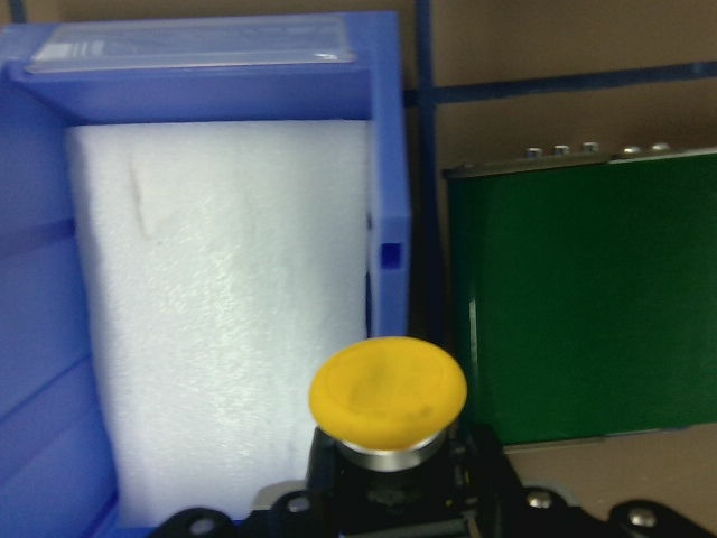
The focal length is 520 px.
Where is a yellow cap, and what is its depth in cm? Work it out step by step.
Position in the image: (387, 392)
Edges: (309, 393), (466, 393)
Span in pixels = 466 - 309 = 157 px
Real span ≈ 4.4 cm
Distance = focal length · real span / span in pixels = 520 · 4.4 / 157 = 14.6 cm
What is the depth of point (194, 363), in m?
0.322
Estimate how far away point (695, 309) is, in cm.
27.5
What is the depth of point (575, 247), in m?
0.267
